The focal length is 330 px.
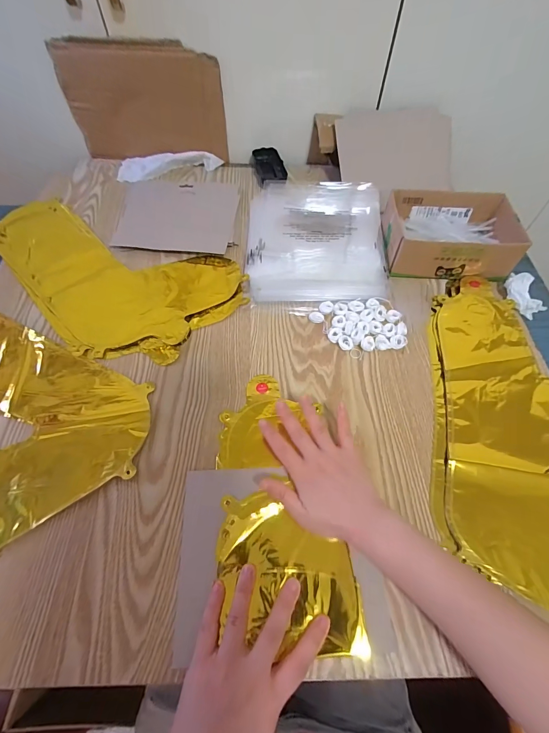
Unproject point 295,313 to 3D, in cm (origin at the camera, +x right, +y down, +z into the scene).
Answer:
(3.1, -7.7, 48.3)

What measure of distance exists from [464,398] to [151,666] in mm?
425

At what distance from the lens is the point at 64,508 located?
34.1 centimetres

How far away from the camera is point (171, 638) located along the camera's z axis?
0.958 ft

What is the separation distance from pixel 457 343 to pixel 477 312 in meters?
0.064

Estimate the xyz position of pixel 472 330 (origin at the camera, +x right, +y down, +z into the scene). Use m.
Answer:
(0.278, -0.050, 0.462)

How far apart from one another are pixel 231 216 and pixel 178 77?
0.851ft

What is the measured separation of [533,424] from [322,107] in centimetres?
70.9

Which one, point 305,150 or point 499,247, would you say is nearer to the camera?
point 499,247

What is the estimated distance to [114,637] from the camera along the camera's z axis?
29.1 cm

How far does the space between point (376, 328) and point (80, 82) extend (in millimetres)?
682

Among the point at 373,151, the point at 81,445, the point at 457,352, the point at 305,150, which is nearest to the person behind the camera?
the point at 81,445

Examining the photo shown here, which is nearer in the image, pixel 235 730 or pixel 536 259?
pixel 235 730

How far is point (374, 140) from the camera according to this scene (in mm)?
637

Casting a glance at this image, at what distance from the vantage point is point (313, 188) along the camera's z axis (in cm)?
63.6

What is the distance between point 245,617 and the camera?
29.2 cm

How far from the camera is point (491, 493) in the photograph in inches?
13.77

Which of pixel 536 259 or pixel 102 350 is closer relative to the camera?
pixel 102 350

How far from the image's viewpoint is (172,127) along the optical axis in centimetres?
65.3

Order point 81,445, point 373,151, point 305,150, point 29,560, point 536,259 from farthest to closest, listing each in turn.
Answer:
point 536,259 > point 305,150 > point 373,151 > point 81,445 > point 29,560

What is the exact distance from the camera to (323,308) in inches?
18.99

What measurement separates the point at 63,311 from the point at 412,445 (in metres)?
0.511

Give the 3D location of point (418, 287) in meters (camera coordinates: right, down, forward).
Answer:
(0.227, -0.124, 0.517)
